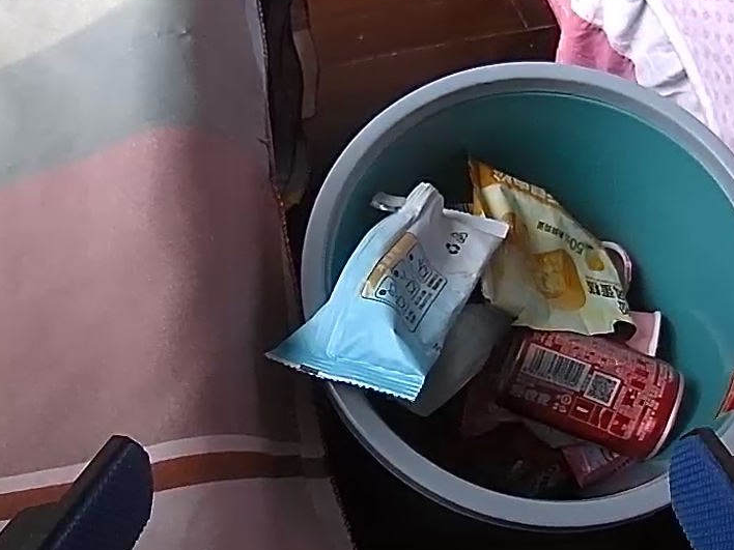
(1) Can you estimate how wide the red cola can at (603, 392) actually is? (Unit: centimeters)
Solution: 5.5 centimeters.
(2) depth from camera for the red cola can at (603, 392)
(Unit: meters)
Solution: 0.316 meters.
